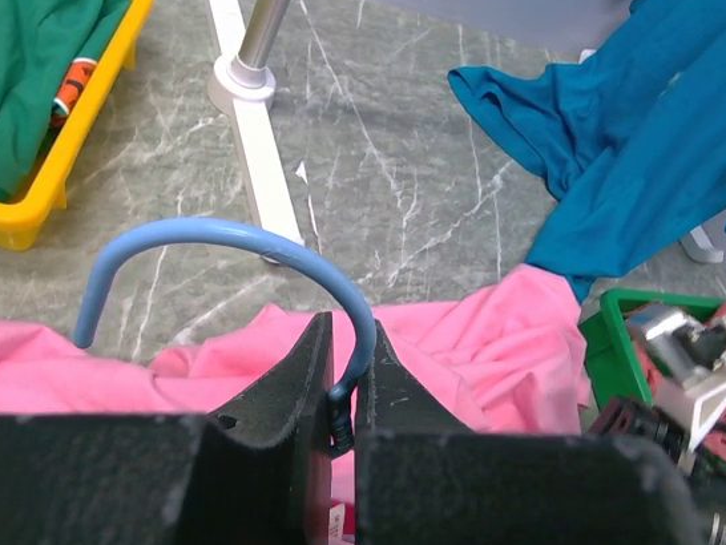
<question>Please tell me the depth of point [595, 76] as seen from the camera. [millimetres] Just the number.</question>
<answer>674</answer>
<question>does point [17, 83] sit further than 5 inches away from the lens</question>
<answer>Yes</answer>
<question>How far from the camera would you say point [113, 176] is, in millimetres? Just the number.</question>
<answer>392</answer>
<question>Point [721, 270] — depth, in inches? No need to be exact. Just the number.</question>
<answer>27</answer>
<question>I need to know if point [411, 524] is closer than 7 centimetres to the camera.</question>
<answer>Yes</answer>
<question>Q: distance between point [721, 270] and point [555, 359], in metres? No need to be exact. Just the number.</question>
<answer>0.45</answer>
